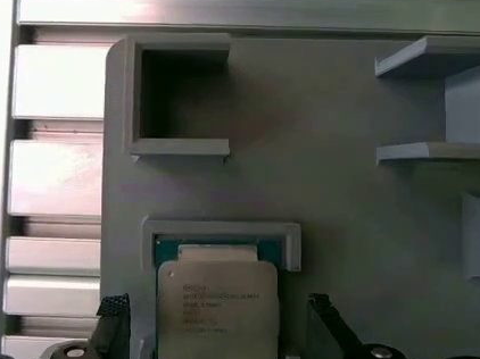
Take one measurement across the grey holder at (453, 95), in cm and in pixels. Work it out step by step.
Actual size ≈ 3.8 cm
Edge pixels: (452, 37), (455, 159)
Apparent size = √((455 − 452)² + (159 − 37)²) = 122 px
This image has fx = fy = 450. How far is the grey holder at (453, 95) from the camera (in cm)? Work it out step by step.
Distance = focal length × actual size ÷ apparent size = 450 × 3.8 ÷ 122 = 14.0 cm
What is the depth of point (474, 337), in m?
0.17
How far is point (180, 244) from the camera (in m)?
0.16
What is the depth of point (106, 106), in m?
0.18
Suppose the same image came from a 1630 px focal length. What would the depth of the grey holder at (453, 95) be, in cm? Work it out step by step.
Distance = focal length × actual size ÷ apparent size = 1630 × 3.8 ÷ 122 = 50.8 cm
